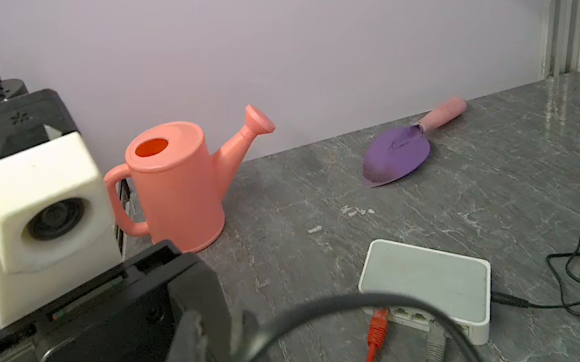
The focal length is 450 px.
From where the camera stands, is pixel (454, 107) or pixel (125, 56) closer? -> Pixel (125, 56) is nearer the lens.
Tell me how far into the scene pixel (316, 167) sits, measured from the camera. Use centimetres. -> 64.4 centimeters, roughly.
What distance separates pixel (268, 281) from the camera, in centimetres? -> 50.1 centimeters from the camera.
